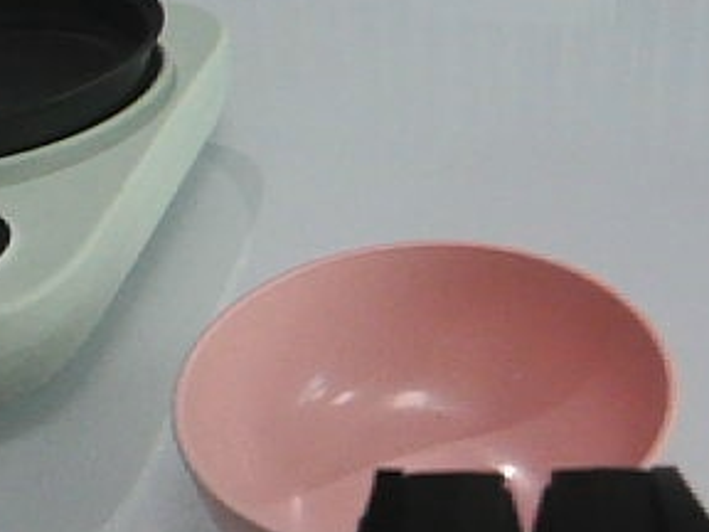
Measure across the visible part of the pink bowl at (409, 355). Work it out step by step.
Real span ≈ 13.2 cm
Opposite edges: (191, 465), (648, 325)
Span in the image = √((648 − 191)² + (465 − 325)²) = 478 px
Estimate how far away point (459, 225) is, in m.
0.51
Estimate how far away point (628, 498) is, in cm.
10.6
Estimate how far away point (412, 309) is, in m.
0.40
